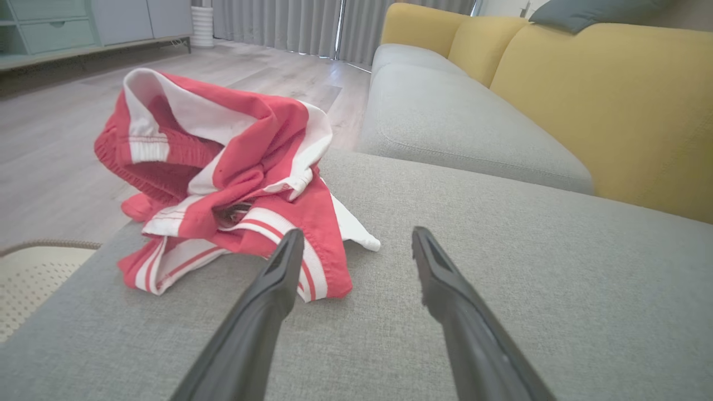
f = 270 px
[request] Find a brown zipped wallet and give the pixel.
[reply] No brown zipped wallet in this image.
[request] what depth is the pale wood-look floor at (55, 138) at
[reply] Approximately 1.004 meters.
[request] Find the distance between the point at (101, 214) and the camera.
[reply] Approximately 0.747 meters.
